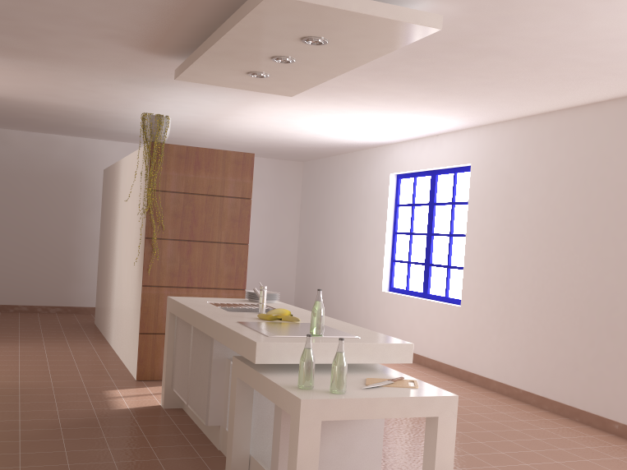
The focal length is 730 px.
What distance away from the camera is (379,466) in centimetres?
354

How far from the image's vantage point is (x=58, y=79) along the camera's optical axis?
20.6 feet

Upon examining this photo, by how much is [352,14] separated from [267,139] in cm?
576

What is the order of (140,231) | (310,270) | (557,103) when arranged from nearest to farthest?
(557,103) → (140,231) → (310,270)

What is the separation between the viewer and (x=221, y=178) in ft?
20.7

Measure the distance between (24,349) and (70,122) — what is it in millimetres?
3000

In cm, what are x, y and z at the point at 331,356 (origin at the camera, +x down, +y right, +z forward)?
(58, 9, 344)

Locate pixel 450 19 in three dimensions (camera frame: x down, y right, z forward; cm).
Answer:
(-114, 73, 390)

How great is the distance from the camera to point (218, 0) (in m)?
3.87

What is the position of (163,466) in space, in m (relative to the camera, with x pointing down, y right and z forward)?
(1.25, -0.81, 3.92)

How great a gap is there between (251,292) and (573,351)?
8.56 feet

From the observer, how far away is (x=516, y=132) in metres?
6.63

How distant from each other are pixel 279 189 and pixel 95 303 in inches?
136

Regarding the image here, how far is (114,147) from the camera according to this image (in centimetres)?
1056

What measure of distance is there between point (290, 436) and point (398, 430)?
7.33ft

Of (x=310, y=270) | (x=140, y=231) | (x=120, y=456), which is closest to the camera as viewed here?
(x=120, y=456)

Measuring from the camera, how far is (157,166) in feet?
20.1

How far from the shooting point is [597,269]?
557 cm

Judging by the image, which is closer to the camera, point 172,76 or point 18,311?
point 172,76

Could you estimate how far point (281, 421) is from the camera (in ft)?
11.0

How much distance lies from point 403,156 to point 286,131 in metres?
1.41

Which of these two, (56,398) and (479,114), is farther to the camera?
(479,114)
